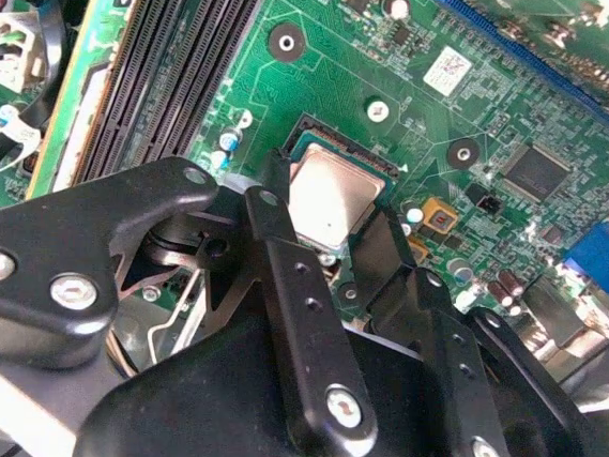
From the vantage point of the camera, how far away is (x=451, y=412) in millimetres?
75

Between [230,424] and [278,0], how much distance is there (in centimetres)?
12.3

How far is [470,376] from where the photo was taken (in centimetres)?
8.6

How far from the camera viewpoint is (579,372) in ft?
0.461

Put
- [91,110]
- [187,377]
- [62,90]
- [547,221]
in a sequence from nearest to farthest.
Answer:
[187,377]
[62,90]
[91,110]
[547,221]

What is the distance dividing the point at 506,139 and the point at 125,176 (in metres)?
0.132

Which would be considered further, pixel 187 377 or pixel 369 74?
pixel 369 74

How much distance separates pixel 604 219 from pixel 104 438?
0.191m

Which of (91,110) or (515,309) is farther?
(515,309)

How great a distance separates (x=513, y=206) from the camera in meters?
0.169

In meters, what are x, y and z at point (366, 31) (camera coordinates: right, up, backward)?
(0.020, 0.064, -0.137)

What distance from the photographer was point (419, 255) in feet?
0.560

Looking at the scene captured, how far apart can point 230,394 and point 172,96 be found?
110 millimetres

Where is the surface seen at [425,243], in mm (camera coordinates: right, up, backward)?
(50, -6, -177)

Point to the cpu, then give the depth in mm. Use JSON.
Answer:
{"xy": [331, 193], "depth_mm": 148}

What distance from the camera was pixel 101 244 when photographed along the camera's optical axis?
7.3cm

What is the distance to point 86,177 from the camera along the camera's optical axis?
0.154m

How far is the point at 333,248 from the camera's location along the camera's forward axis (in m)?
0.161
